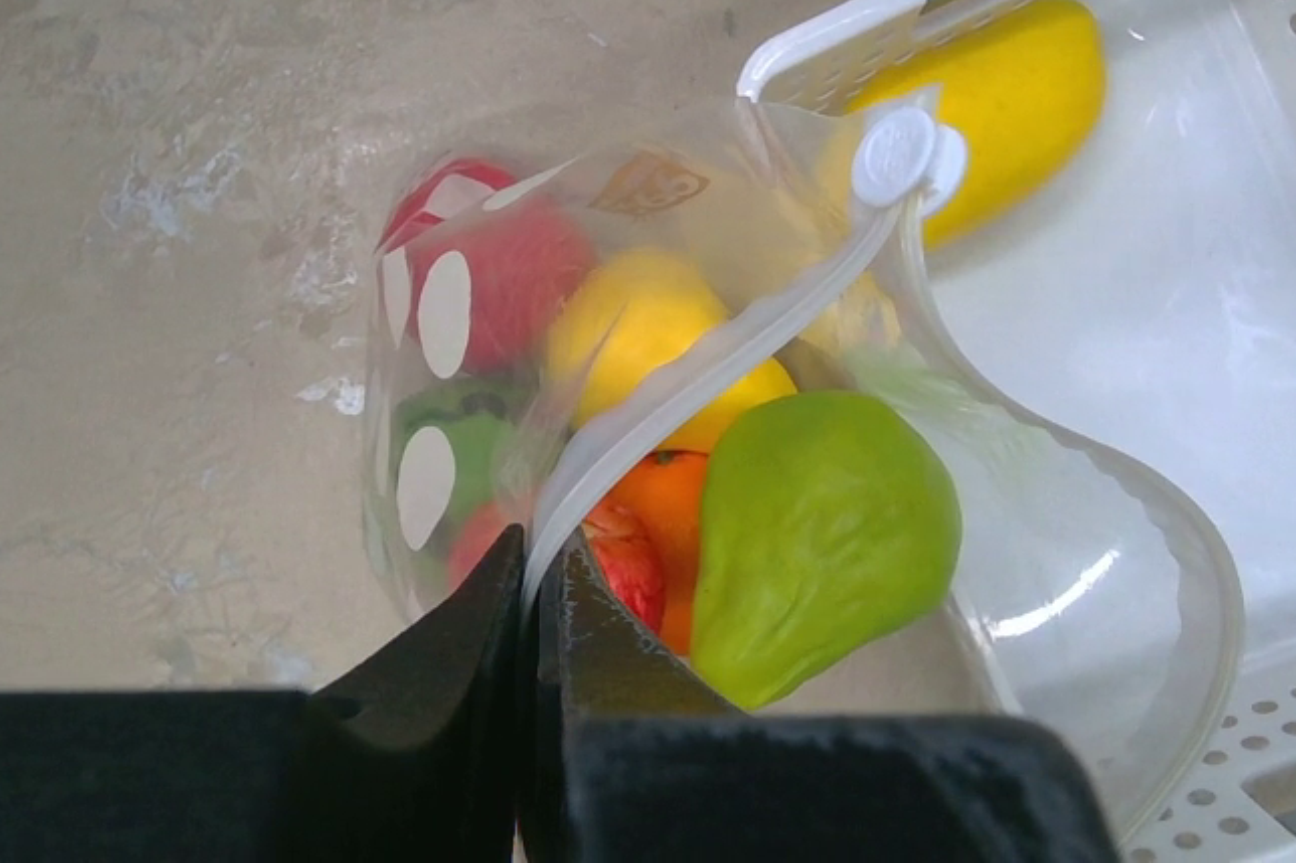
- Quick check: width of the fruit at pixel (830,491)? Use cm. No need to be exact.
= 7
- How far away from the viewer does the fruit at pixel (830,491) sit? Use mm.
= 219
